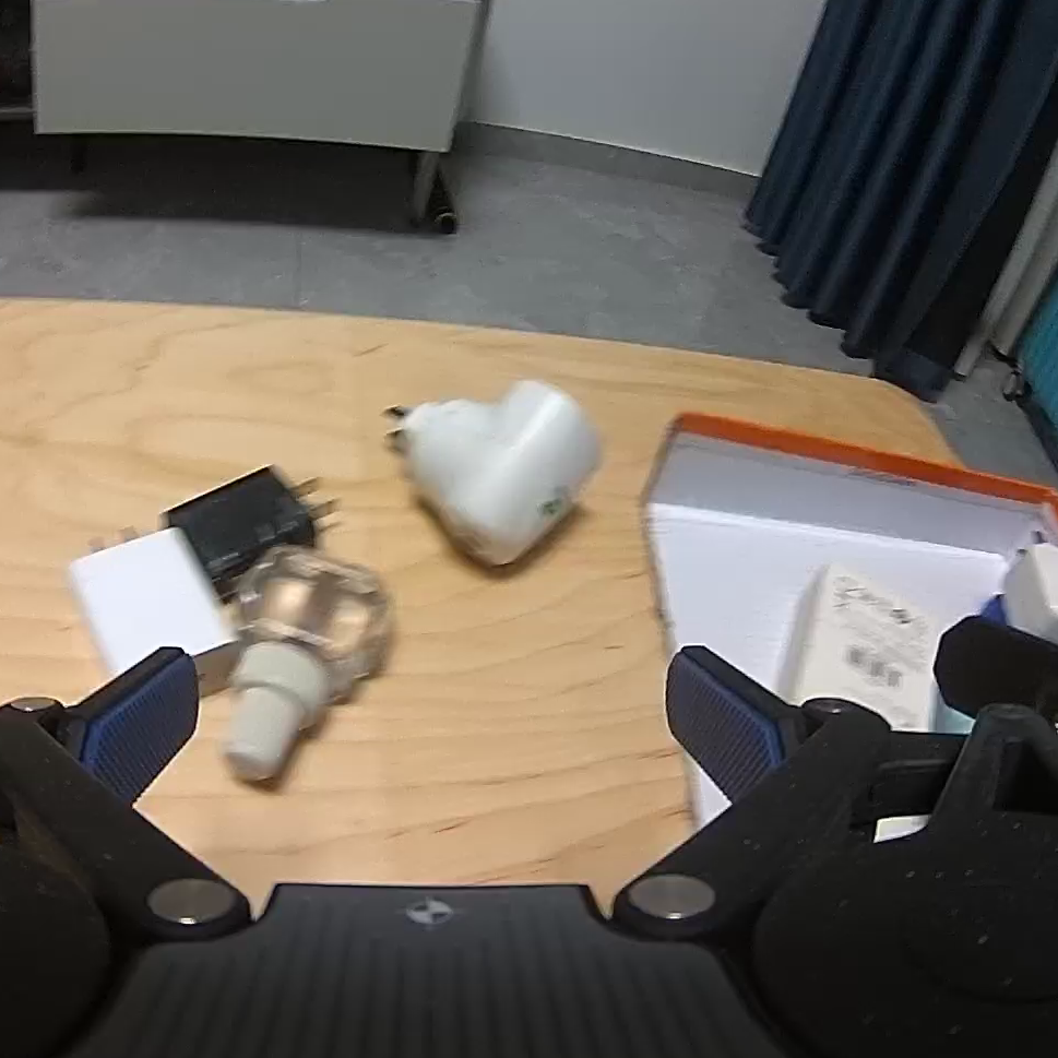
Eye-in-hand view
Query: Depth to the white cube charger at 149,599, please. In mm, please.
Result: roughly 234mm
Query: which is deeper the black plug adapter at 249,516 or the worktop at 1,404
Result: the worktop
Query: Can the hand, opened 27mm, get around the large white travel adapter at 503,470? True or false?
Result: false
